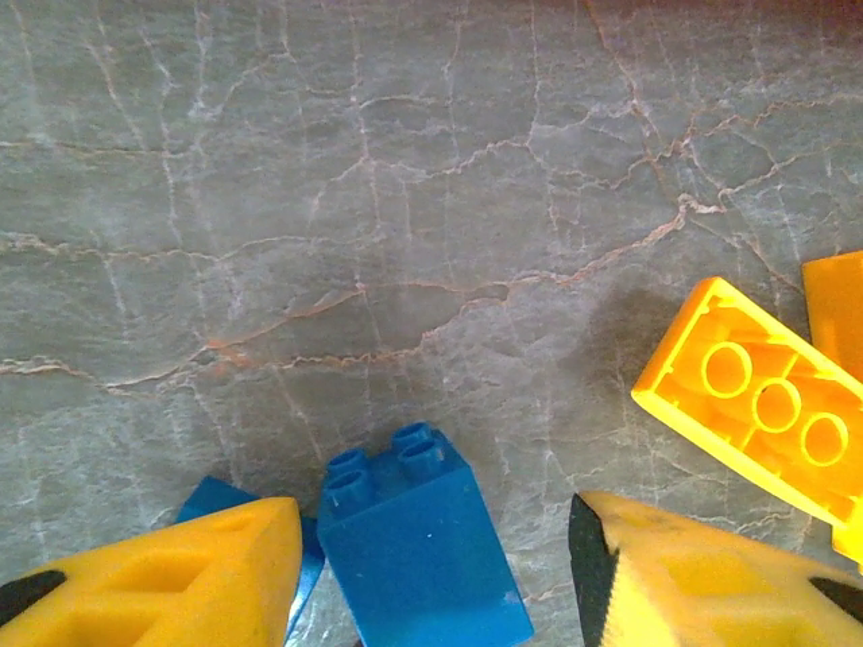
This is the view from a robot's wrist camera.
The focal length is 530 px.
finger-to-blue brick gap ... 0.014 m
